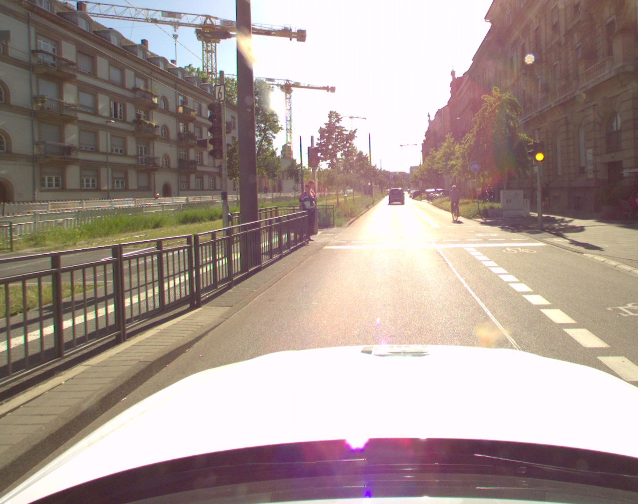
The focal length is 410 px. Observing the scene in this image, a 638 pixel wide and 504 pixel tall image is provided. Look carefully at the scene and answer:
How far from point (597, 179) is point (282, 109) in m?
63.4

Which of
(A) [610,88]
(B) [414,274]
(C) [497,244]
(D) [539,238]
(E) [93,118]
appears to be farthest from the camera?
(E) [93,118]

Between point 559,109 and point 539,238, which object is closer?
point 539,238

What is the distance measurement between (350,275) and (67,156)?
113ft

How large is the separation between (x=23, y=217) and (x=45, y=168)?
18.3 meters

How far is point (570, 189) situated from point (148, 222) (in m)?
23.3

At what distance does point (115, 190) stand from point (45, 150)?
7523mm

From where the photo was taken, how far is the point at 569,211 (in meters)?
20.1

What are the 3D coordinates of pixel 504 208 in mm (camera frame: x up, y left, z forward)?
(2248, -10028, 20656)

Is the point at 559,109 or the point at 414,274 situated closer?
the point at 414,274

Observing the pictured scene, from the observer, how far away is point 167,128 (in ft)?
156

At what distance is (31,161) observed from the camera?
3173cm

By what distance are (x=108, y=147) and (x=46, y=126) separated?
20.1 ft

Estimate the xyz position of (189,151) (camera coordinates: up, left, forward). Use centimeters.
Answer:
(1239, 1533, 5250)

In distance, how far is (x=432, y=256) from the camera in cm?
911

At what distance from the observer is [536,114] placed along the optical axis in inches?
968

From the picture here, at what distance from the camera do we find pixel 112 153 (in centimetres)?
3973

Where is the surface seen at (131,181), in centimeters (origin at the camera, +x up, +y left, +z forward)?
(683, 1732, 4208)

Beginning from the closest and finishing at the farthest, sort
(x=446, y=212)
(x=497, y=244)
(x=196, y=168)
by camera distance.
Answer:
(x=497, y=244) < (x=446, y=212) < (x=196, y=168)

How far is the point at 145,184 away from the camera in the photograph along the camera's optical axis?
4464 cm

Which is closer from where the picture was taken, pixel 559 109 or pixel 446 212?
pixel 559 109

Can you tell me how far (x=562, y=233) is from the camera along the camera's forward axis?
12.1 meters

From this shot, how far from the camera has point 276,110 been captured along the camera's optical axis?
74294mm
